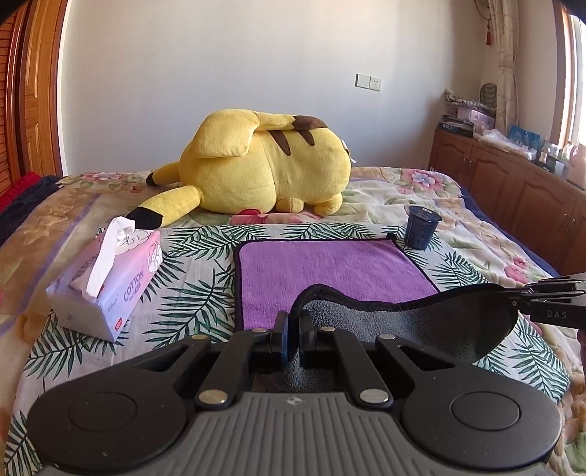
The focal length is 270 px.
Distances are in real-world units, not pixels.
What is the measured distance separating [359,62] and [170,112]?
1.108m

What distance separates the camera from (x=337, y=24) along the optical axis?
111.9 centimetres

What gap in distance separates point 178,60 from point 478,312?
1.591m

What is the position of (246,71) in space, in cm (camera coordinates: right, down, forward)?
(-26.4, -97.0, 120.1)

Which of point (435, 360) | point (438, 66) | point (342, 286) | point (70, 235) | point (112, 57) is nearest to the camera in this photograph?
point (435, 360)

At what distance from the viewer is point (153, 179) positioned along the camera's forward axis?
614 millimetres

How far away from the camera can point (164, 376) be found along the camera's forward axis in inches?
2.52

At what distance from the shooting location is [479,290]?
0.197 meters

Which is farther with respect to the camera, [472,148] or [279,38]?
[472,148]

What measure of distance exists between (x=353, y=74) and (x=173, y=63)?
101.0cm

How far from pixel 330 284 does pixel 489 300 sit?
19.6cm

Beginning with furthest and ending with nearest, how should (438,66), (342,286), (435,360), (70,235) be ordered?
(438,66)
(70,235)
(342,286)
(435,360)

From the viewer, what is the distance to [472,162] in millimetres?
1297

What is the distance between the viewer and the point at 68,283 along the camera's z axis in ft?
0.660

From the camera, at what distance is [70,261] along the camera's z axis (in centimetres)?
32.7

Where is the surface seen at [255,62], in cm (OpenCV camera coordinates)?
(-21.7, -101.9, 118.1)

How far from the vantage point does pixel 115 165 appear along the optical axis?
129.1 cm

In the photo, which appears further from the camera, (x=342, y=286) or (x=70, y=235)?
(x=70, y=235)

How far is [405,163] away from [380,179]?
1.015 m

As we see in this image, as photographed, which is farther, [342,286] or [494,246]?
[494,246]

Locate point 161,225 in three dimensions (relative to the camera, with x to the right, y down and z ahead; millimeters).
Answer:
(-231, -48, 430)

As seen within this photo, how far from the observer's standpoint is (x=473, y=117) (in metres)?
1.272

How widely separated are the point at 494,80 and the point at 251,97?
1.704 meters
